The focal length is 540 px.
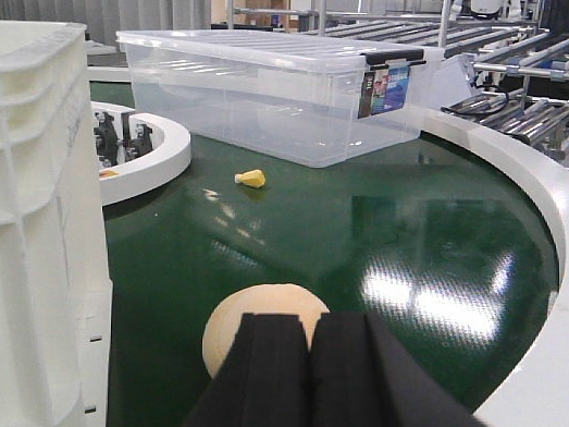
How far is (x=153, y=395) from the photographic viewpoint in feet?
1.191

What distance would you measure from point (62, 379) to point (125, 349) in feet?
0.586

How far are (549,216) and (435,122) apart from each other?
0.468 m

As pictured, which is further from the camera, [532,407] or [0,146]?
[532,407]

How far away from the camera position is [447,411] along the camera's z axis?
0.080m

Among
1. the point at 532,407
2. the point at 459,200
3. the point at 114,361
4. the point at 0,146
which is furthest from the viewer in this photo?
the point at 459,200

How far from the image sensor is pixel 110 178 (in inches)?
25.86

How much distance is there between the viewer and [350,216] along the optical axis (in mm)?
666

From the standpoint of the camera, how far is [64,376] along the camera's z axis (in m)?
0.236

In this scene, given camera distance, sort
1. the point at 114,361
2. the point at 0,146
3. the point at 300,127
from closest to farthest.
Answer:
the point at 0,146
the point at 114,361
the point at 300,127

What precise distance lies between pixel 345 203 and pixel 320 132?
0.565 ft

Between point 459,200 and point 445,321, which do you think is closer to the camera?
point 445,321

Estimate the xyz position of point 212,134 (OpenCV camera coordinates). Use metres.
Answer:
(-0.134, -0.148, 1.012)

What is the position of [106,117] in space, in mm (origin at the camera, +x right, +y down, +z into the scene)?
(-336, -183, 1037)

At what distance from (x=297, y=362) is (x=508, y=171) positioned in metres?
0.813

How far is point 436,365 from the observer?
15.55 inches

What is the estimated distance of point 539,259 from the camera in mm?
563

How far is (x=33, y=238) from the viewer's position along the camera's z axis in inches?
8.09

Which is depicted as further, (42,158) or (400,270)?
(400,270)

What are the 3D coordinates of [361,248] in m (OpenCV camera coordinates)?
(0.083, 0.038, 0.578)

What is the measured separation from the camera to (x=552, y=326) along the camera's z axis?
385mm

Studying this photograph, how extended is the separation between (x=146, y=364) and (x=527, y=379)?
257 millimetres

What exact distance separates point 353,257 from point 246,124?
0.453 metres
